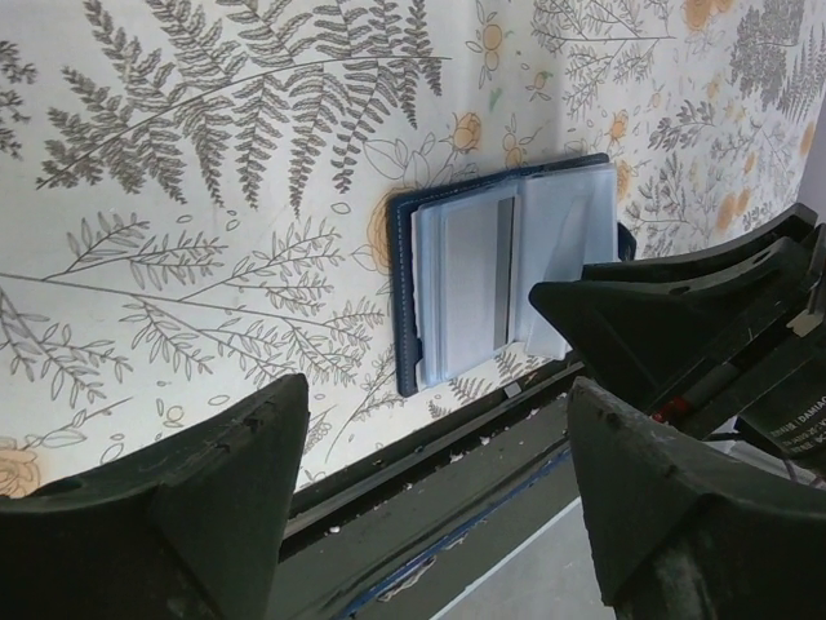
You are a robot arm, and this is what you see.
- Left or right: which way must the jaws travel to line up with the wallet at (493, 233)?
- Right
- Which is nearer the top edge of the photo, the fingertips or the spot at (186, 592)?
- The fingertips
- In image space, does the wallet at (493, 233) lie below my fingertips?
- No
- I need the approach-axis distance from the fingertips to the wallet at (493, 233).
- ~5.1 in
